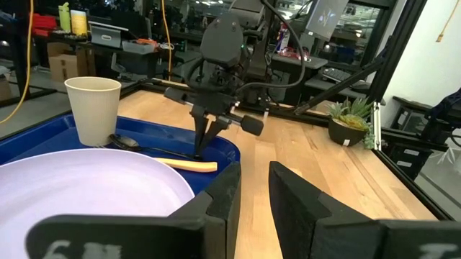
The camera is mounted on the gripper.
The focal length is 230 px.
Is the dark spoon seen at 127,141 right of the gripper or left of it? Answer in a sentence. Aligning the TCP with the dark spoon seen at 127,141 requires a shift to the left.
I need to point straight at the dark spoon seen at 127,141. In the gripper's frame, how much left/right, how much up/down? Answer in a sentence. The sideways and vertical offset from the gripper's axis to the dark spoon seen at 127,141 is 20.7 centimeters to the left and 10.9 centimeters down.
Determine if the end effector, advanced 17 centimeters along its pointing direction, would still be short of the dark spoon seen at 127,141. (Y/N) Y.
